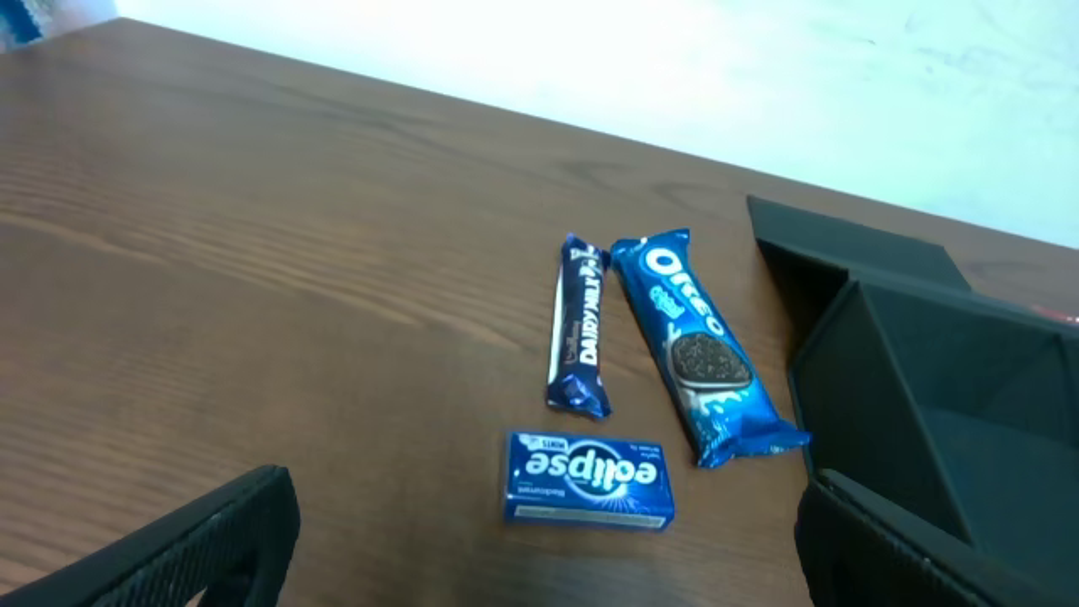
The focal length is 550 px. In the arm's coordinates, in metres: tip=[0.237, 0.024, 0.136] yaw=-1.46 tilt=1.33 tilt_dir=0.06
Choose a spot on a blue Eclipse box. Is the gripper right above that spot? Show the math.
Blue Eclipse box: pixel (590, 481)
Going straight down, the gripper lands: below the picture
Offset right in the picture ≈ 0.047 m
Offset up in the picture ≈ 0.086 m
Picture right, in the arm's axes = (cos(yaw), sin(yaw)) = (cos(-1.46), sin(-1.46)) = (0.111, -0.994)
Picture up, in the arm's axes = (-sin(yaw), cos(yaw)) = (0.994, 0.111)
Move = offset right × picture right + offset up × picture up = 0.047 × (0.111, -0.994) + 0.086 × (0.994, 0.111) = (0.091, -0.037) m
Goal = tip + move = (0.237, 0.024) + (0.091, -0.037) = (0.328, -0.013) m
Distance to move = √(0.091² + (-0.037)²) = 0.098 m
Lined up (within 0.02 m)? 0.098 ≥ 0.02, so no
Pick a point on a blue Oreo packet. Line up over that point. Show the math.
Blue Oreo packet: pixel (735, 427)
Going straight down, the gripper lands: below the picture
Offset right in the picture ≈ 0.120 m
Offset up in the picture ≈ 0.116 m
Picture right, in the arm's axes = (cos(yaw), sin(yaw)) = (cos(-1.46), sin(-1.46)) = (0.111, -0.994)
Picture up, in the arm's axes = (-sin(yaw), cos(yaw)) = (0.994, 0.111)
Move = offset right × picture right + offset up × picture up = 0.120 × (0.111, -0.994) + 0.116 × (0.994, 0.111) = (0.129, -0.106) m
Goal = tip + move = (0.237, 0.024) + (0.129, -0.106) = (0.366, -0.082) m
Distance to move = √(0.129² + (-0.106)²) = 0.167 m
Already lined up (within 0.02 m)? 0.167 ≥ 0.02, so no
